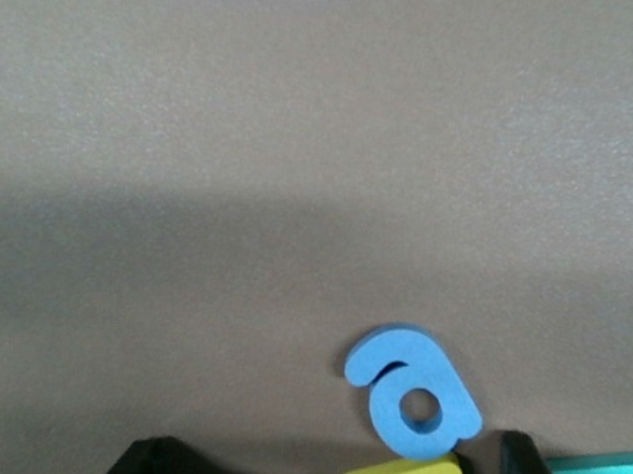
Distance of the spot at (458,124) from the lens in cm? Round it.

14

Any idea how far the spot at (252,78) is from the spot at (6,443) in cm? Round it.

12

Quick check: how far is the spot at (392,208) from the spot at (527,92) in cm? Round it.

4

Less than 11 cm between the lens and the spot at (252,78)?

no

